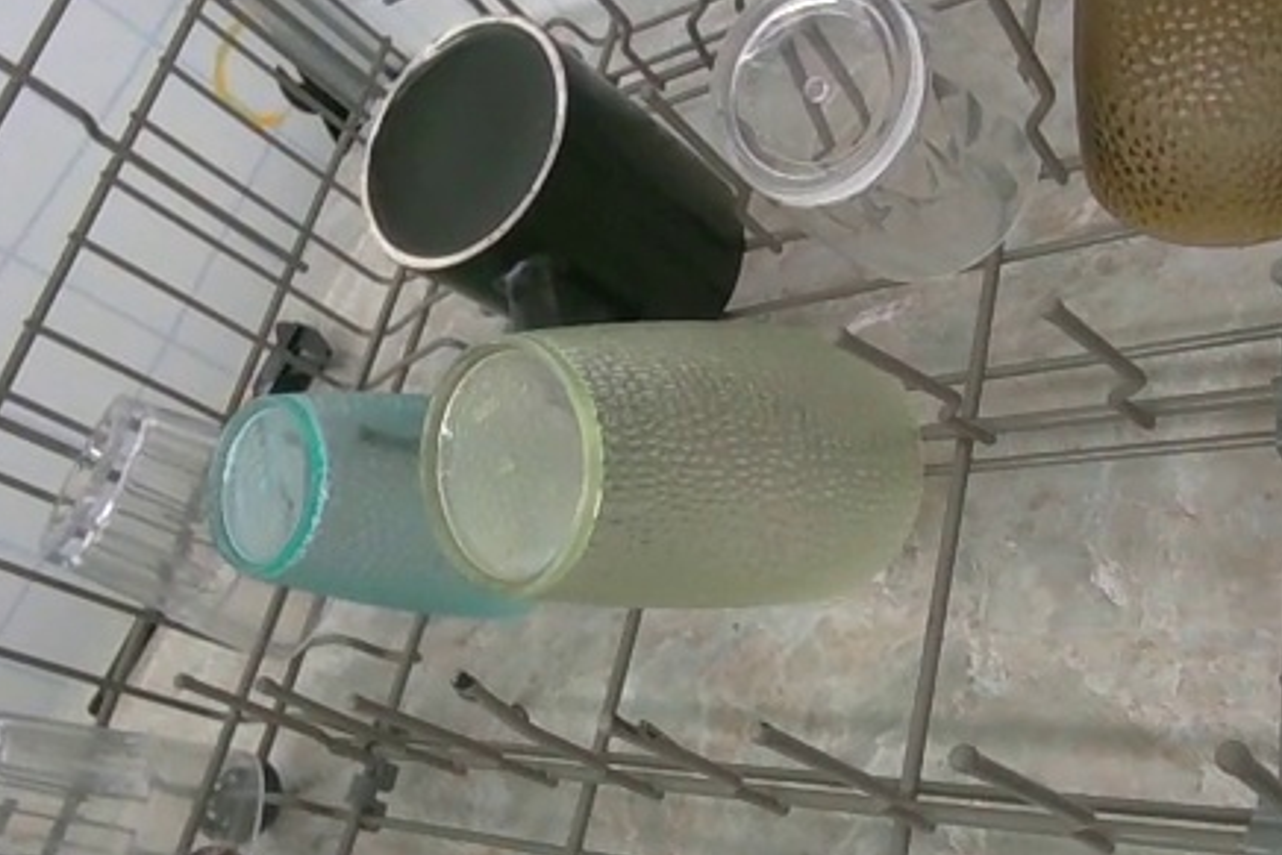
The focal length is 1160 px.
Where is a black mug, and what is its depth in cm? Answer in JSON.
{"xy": [563, 166], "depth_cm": 31.8}
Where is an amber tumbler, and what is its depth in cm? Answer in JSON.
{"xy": [1239, 4], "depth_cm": 21.9}
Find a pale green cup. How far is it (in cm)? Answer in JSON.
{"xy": [695, 465], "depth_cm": 25.4}
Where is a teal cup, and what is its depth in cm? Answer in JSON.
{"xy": [313, 503], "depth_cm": 32.2}
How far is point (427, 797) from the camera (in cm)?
42.9
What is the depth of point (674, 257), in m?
0.36
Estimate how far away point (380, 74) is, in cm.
80.9
